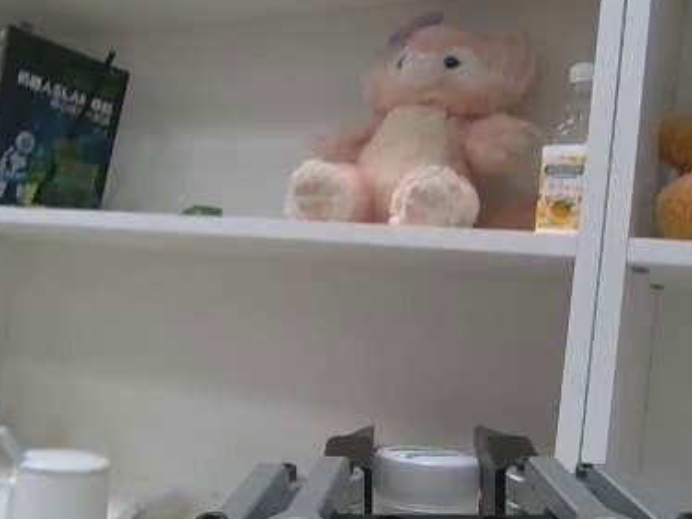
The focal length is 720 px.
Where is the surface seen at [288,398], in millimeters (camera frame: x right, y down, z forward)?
(-74, 181, 938)

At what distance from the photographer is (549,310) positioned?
78.9cm

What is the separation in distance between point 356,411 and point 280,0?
544 millimetres

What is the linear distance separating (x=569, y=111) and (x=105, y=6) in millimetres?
729

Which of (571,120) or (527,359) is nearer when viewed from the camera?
(571,120)

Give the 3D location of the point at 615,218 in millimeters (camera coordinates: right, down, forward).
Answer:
(205, -31, 538)

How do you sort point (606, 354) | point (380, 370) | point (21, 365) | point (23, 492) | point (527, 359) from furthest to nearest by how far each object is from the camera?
1. point (21, 365)
2. point (380, 370)
3. point (527, 359)
4. point (23, 492)
5. point (606, 354)

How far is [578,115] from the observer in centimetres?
66.8

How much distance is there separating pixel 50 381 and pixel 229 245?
1.694ft

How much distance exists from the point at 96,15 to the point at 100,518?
2.507ft

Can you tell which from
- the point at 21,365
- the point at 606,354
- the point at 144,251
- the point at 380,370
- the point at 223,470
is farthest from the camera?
the point at 21,365

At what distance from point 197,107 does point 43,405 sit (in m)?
0.530

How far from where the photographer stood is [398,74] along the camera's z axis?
0.783m

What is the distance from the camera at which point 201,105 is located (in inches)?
42.31

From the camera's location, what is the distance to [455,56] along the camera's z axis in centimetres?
76.1

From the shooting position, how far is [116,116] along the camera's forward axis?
1146 mm

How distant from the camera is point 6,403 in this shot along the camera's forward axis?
1.200m

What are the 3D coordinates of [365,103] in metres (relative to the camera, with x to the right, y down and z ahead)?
(0.026, -0.200, 0.939)

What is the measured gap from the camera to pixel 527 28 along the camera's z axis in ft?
2.763

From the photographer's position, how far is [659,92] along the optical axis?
629 mm

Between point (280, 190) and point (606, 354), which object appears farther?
point (280, 190)

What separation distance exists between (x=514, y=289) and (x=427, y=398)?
0.164 metres

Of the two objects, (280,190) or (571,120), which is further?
(280,190)
